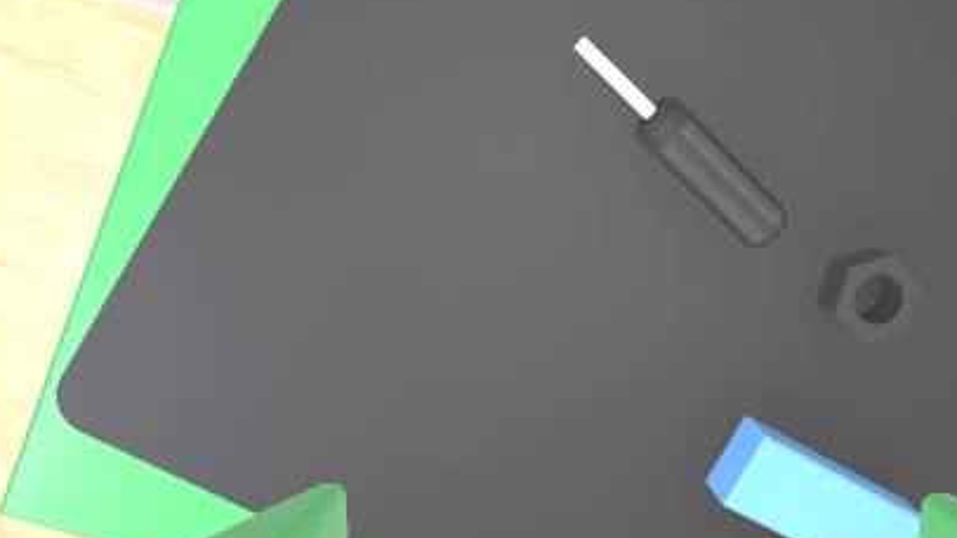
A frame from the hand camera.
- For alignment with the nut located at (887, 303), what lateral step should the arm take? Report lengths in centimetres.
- Seen from the wrist camera, the nut located at (887, 303) is offset from the fingertips by 12cm right.
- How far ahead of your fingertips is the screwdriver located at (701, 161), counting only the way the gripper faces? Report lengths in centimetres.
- Along where the gripper points, the separation between its tips and the screwdriver located at (701, 161) is 20cm.
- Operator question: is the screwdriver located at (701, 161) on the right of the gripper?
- yes
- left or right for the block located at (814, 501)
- To bring the tool in line with the block located at (814, 501), nudge it right.
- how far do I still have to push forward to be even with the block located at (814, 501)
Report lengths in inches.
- In the gripper's forward direction, the gap from the tips to the block located at (814, 501) measures 8in.
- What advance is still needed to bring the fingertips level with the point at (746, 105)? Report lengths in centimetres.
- In the gripper's forward direction, the gap from the tips to the point at (746, 105) measures 23cm.
